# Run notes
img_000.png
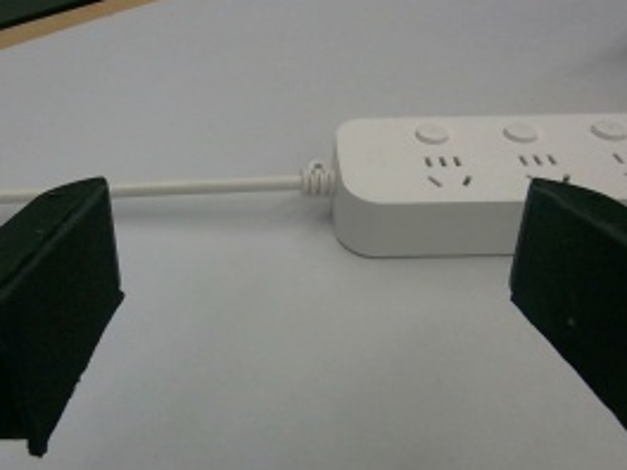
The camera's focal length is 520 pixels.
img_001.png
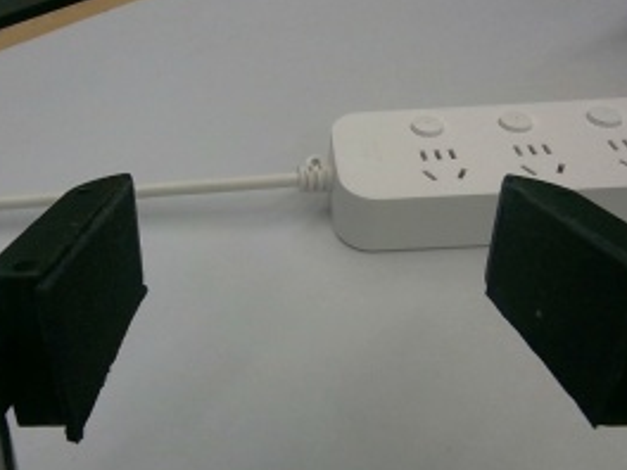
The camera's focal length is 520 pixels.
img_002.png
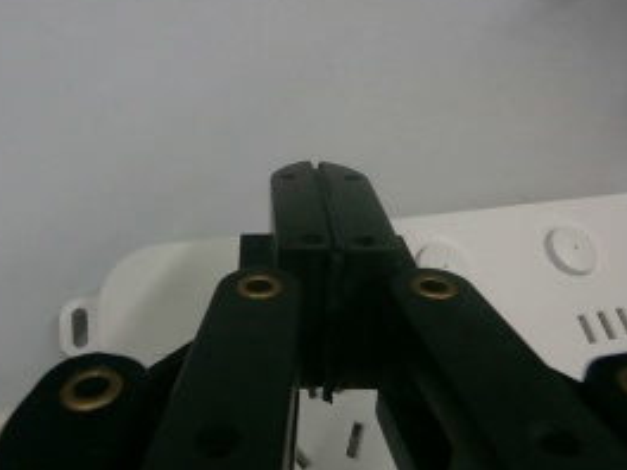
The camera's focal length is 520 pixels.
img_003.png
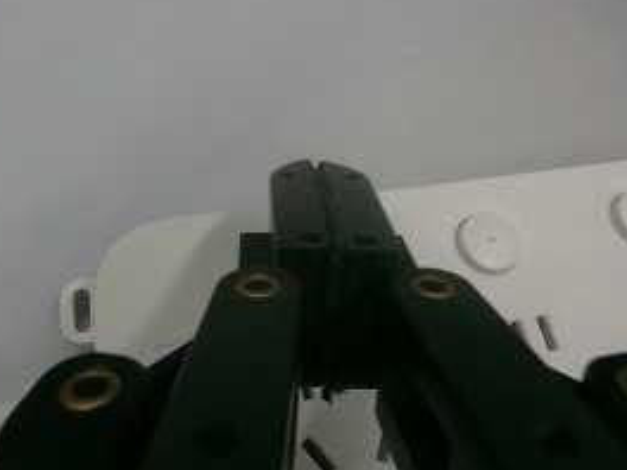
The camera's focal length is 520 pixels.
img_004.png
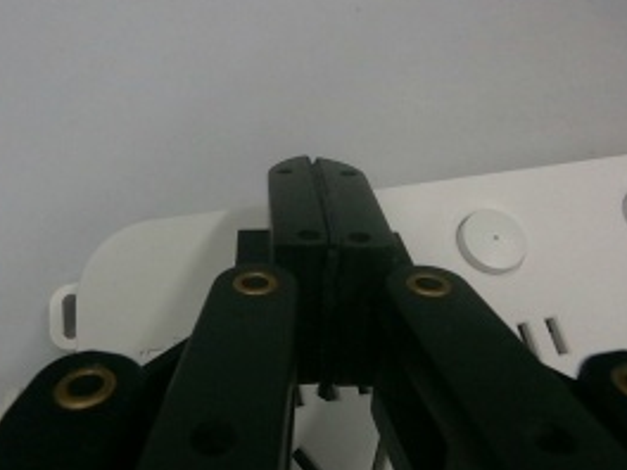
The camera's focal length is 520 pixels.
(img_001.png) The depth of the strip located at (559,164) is 9.1 in.
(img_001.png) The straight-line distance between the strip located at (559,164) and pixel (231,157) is 6.5 in.
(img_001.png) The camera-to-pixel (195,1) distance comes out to 18.8 in.
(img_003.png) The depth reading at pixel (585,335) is 4.6 in.
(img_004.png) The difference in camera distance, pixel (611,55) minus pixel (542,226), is 2.7 in.
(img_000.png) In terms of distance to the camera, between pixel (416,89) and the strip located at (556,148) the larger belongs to pixel (416,89).
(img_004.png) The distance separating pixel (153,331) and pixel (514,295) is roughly 3.0 in.
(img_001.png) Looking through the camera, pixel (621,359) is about 3.1 in away.
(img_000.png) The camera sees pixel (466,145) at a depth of 9.6 in.
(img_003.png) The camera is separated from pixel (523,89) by 7.3 in.
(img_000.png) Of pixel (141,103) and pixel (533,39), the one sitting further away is pixel (533,39).
